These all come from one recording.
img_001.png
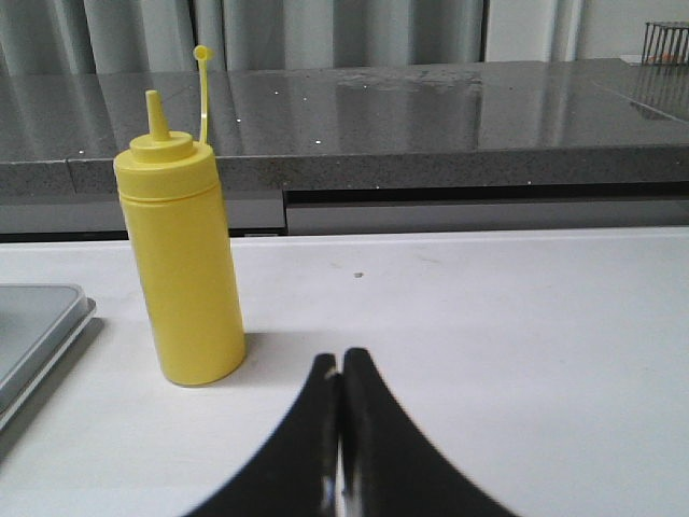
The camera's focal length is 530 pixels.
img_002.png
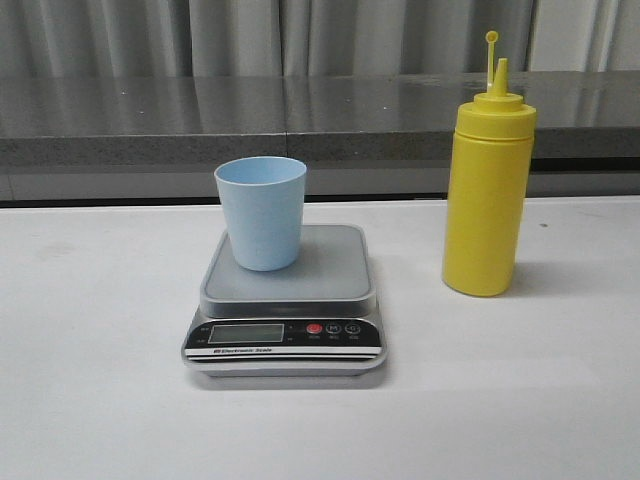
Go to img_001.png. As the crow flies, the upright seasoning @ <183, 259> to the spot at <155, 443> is 11.8 cm.
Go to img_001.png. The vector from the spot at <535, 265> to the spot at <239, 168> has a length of 31.7 cm.
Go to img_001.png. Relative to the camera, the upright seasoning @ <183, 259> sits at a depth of 33.3 cm.
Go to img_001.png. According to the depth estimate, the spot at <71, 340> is 40.8 cm from the camera.
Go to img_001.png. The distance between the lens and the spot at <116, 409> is 36.4 cm.
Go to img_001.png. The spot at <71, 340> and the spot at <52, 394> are 4.4 cm apart.
